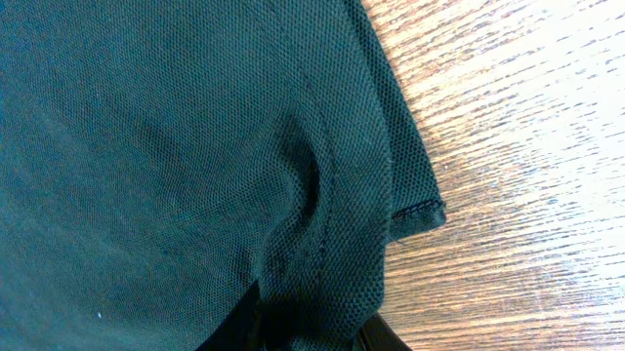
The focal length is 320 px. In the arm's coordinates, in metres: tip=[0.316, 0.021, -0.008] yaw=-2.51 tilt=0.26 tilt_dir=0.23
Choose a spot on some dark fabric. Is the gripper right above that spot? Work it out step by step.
Dark fabric: pixel (216, 167)
Spot straight below the gripper: (309, 290)
Gap right in the picture: about -0.030 m
Gap up in the picture: about 0.035 m
Picture right, in the arm's axes = (cos(yaw), sin(yaw)) = (cos(-2.51), sin(-2.51)) = (-0.807, -0.590)
Picture up, in the arm's axes = (-sin(yaw), cos(yaw)) = (0.590, -0.807)
Move = gap right * picture right + gap up * picture up = -0.030 * (-0.807, -0.590) + 0.035 * (0.590, -0.807) = (0.045, -0.011) m
Goal = tip + move = (0.316, 0.021) + (0.045, -0.011) = (0.361, 0.010) m
Distance to move = sqrt(0.045^2 + (-0.011)^2) = 0.046 m
Lined up (within 0.02 m)? 0.046 >= 0.02, so no
